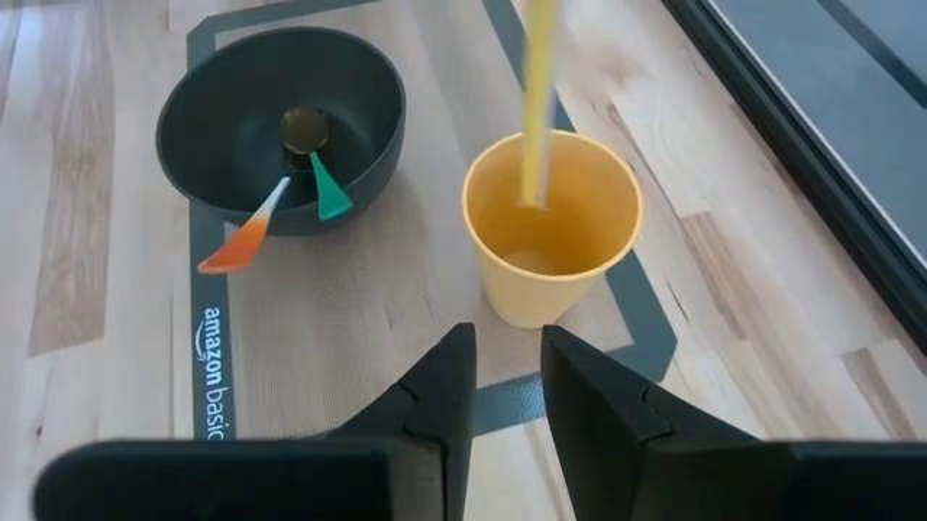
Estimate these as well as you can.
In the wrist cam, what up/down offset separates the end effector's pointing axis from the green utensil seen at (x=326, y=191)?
0.5 cm up

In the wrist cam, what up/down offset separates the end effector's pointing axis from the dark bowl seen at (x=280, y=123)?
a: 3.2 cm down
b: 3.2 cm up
b

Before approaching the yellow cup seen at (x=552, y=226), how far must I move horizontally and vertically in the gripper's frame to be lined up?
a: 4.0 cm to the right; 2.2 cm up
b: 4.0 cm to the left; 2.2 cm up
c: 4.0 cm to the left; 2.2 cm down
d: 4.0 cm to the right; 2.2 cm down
d

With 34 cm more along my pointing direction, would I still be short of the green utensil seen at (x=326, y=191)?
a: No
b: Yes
a

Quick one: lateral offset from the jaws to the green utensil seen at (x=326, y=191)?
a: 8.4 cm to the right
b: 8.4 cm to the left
b

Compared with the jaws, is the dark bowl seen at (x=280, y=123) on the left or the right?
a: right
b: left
b

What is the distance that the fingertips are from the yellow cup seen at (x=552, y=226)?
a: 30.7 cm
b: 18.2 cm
b

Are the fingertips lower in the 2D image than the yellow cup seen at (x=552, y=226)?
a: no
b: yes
b

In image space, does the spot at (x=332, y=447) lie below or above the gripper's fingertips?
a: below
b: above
a

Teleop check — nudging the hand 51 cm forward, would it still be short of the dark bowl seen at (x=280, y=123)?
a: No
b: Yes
a

